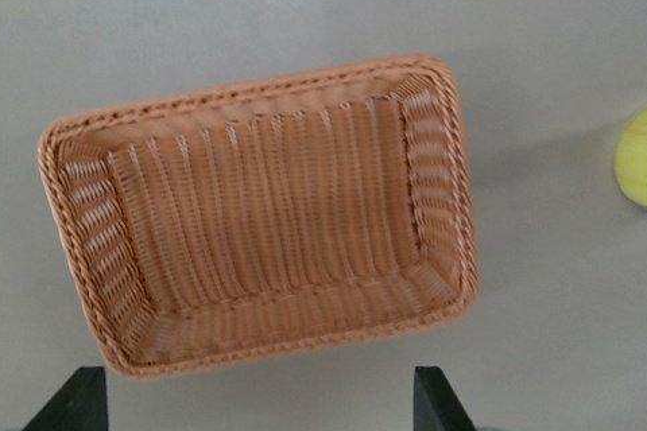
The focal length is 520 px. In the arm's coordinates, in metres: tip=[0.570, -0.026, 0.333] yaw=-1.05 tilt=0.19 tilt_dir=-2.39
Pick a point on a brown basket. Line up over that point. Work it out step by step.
Brown basket: at (262, 216)
Going straight down, the gripper lands at: (265, 151)
Offset right in the image: about -0.005 m
Offset up in the image: about -0.063 m
Image right, in the arm's axes = (cos(yaw), sin(yaw)) = (cos(-1.05), sin(-1.05)) = (0.498, -0.867)
Image up, in the arm's axes = (-sin(yaw), cos(yaw)) = (0.867, 0.498)
Move = offset right * image right + offset up * image up = -0.005 * (0.498, -0.867) + (-0.063) * (0.867, 0.498) = (-0.057, -0.027) m
Target = tip + move = (0.570, -0.026) + (-0.057, -0.027) = (0.513, -0.053) m
Distance to move = sqrt((-0.057)^2 + (-0.027)^2) = 0.063 m
Lined up already (within 0.02 m)? 0.063 >= 0.02, so no
